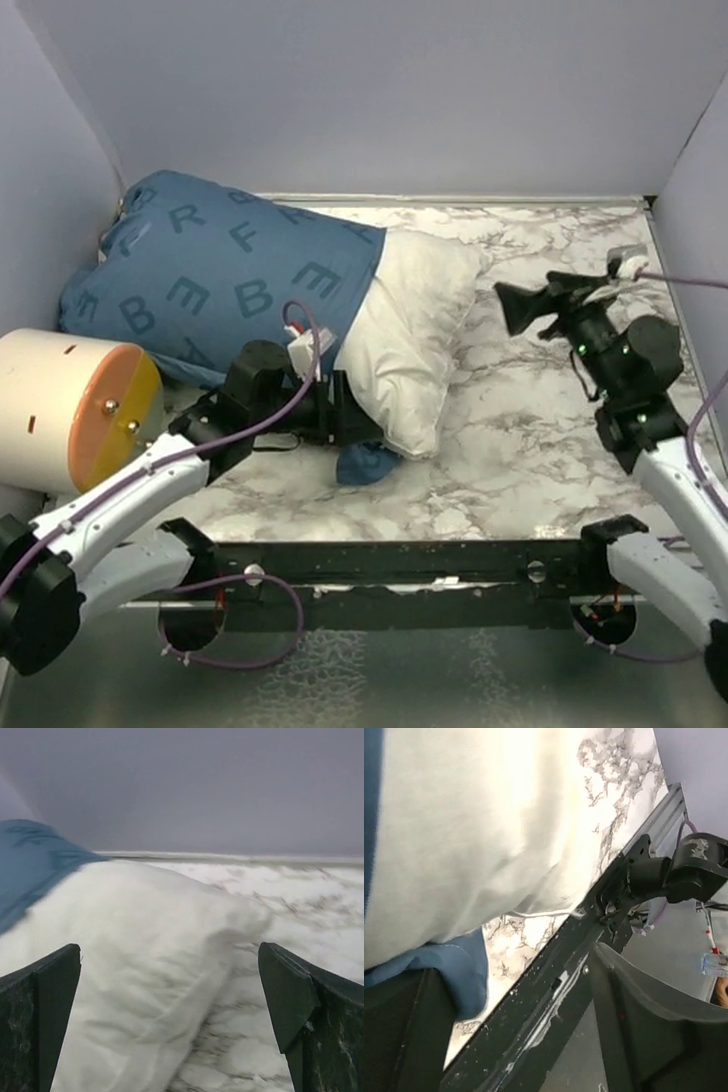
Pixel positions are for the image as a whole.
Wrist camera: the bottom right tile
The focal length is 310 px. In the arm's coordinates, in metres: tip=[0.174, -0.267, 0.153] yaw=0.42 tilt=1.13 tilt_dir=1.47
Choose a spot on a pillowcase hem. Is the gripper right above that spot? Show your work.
Pillowcase hem: pixel (455, 970)
Going straight down, the gripper lands at: (399, 938)
Error right in the picture ≈ -0.038 m (measured in the arm's xy plane; from this camera angle, the point appears right of the landing spot)
Error up in the picture ≈ -0.006 m
Picture right, in the arm's axes = (cos(yaw), sin(yaw)) = (cos(0.42), sin(0.42)) = (0.913, 0.408)
Picture up, in the arm's axes = (-sin(yaw), cos(yaw)) = (-0.408, 0.913)
Move = error right * picture right + error up * picture up = -0.038 * (0.913, 0.408) + (-0.006) * (-0.408, 0.913) = (-0.032, -0.021) m
Goal = tip + move = (0.174, -0.267) + (-0.032, -0.021) = (0.142, -0.288) m
Length of the move = sqrt((-0.032)^2 + (-0.021)^2) = 0.038 m
Lined up (within 0.02 m)? 0.038 >= 0.02, so no
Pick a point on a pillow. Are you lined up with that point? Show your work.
Pillow: pixel (475, 826)
Going straight down, the gripper lands at: (399, 938)
Error right in the picture ≈ -0.062 m (measured in the arm's xy plane; from this camera angle, the point appears right of the landing spot)
Error up in the picture ≈ 0.036 m
Picture right, in the arm's axes = (cos(yaw), sin(yaw)) = (cos(0.42), sin(0.42)) = (0.913, 0.408)
Picture up, in the arm's axes = (-sin(yaw), cos(yaw)) = (-0.408, 0.913)
Move = error right * picture right + error up * picture up = -0.062 * (0.913, 0.408) + 0.036 * (-0.408, 0.913) = (-0.071, 0.008) m
Goal = tip + move = (0.174, -0.267) + (-0.071, 0.008) = (0.103, -0.259) m
Length of the move = sqrt((-0.071)^2 + 0.008^2) = 0.071 m
Lined up (within 0.02 m)? 0.071 >= 0.02, so no
